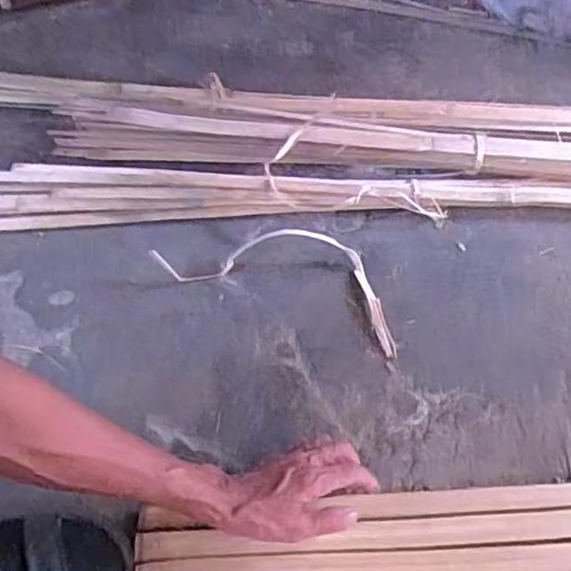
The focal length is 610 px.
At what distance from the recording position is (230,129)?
0.842 metres

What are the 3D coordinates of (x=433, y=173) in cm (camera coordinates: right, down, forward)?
(20.6, -15.7, 84.9)

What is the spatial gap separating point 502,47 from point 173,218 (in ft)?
2.338

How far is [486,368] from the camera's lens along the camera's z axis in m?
0.694

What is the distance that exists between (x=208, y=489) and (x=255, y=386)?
178mm

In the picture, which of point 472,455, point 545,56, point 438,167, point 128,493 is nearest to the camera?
point 128,493

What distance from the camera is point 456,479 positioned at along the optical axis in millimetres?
618

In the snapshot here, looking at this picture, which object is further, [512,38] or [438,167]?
[512,38]

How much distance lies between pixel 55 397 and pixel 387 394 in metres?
0.352

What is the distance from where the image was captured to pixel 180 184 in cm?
82.0

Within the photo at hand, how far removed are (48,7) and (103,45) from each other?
164 mm

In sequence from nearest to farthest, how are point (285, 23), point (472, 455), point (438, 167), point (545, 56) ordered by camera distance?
point (472, 455) < point (438, 167) < point (545, 56) < point (285, 23)

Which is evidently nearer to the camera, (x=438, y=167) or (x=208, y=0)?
(x=438, y=167)

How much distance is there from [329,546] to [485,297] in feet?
1.188

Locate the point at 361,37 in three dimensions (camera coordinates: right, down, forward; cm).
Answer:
(15.5, -50.3, 122.4)

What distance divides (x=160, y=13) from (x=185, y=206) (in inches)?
25.00

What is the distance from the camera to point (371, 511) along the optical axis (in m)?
0.588

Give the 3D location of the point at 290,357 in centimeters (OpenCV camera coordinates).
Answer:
(0.6, 8.2, 70.0)

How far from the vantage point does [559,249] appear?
79.8 centimetres

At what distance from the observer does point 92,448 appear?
487 millimetres

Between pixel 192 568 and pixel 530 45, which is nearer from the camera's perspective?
pixel 192 568

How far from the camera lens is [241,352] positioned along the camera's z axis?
712mm

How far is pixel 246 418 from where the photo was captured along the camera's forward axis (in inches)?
26.74
